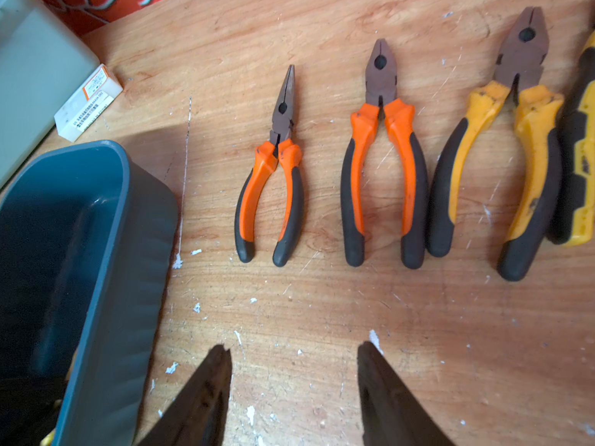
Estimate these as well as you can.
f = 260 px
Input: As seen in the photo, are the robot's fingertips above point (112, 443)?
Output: Yes.
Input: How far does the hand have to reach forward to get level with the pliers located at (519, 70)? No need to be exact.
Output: 12 centimeters.
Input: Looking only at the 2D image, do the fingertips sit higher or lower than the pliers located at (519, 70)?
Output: Lower.
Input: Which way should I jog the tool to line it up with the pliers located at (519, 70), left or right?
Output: Right.
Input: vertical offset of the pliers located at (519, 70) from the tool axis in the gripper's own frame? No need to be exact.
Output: 9 centimeters up.
